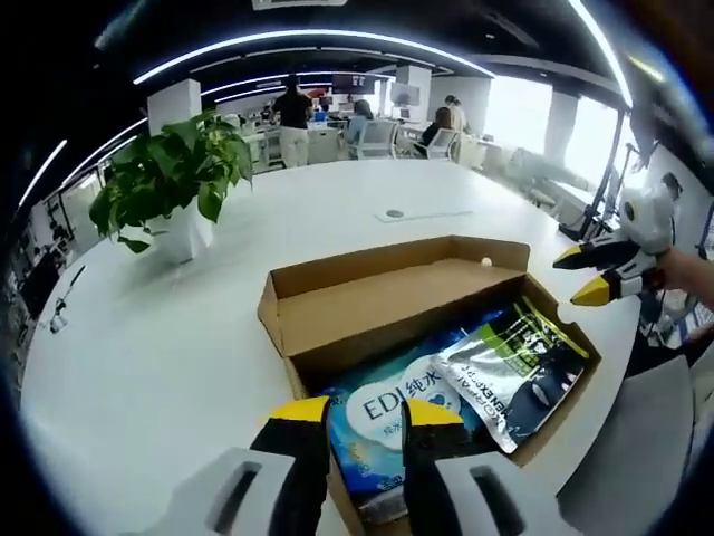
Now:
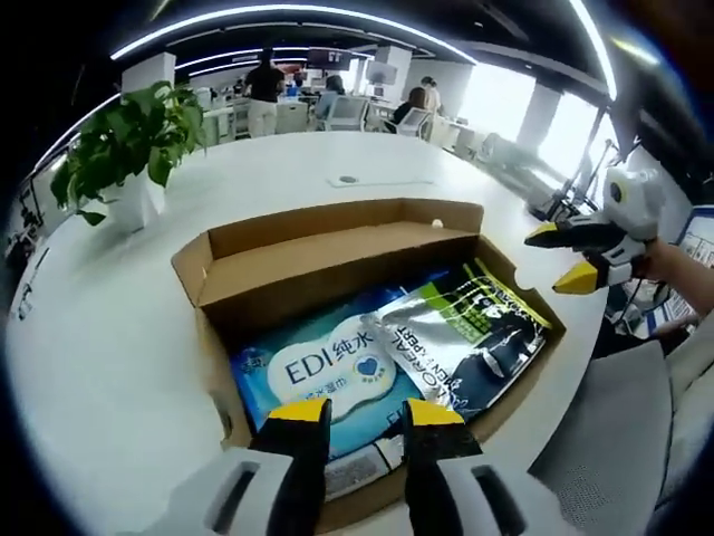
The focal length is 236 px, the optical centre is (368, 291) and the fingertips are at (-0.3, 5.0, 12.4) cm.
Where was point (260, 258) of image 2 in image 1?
[327, 301]
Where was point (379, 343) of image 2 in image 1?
[446, 381]
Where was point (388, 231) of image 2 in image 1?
[442, 271]
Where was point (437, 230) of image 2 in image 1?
[487, 269]
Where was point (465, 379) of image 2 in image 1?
[518, 408]
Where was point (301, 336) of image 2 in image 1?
[376, 376]
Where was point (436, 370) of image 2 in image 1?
[494, 403]
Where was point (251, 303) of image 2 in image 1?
[332, 349]
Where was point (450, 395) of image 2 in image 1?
[505, 423]
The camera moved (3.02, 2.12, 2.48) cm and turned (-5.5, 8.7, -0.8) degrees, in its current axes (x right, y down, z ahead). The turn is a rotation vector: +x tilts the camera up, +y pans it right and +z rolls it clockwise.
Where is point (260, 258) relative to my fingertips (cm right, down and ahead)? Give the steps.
In image 1: (327, 301)
Lens distortion: too large to triangulate
Depth by eye ≈ 22.9 cm
Right of the camera ≈ -11.4 cm
Down from the camera ≈ -3.5 cm
From the fingertips = (right, down, depth) − fingertips = (-11.4, -3.5, 22.9) − (-0.3, 5.0, 12.4) = (-11.1, -8.5, 10.5) cm
Between the fingers? no
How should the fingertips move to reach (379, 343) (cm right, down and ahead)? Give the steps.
In image 1: (446, 381)
Lens distortion: too large to triangulate
Depth by eye ≈ 19.0 cm
Right of the camera = (x − centre x) × depth / focal length = (379 − 368) × 19.0 / 236 = 0.9 cm
Down from the camera = (y − centre y) × depth / focal length = (343 − 291) × 19.0 / 236 = 4.2 cm
From the fingertips = (right, down, depth) − fingertips = (0.9, 4.2, 19.0) − (-0.3, 5.0, 12.4) = (1.2, -0.8, 6.6) cm
Between the fingers? no
